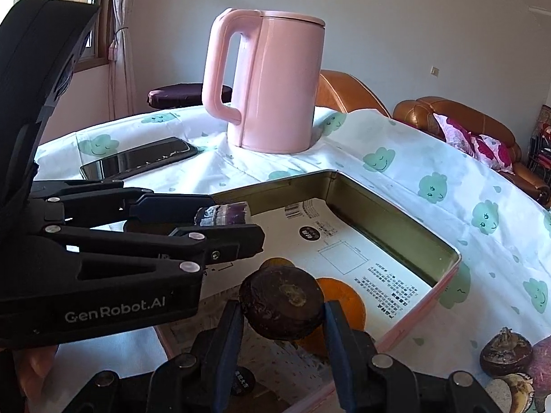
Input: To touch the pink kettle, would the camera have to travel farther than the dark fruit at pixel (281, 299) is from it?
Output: Yes.
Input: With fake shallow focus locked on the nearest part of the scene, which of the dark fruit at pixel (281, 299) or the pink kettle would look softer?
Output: The pink kettle.
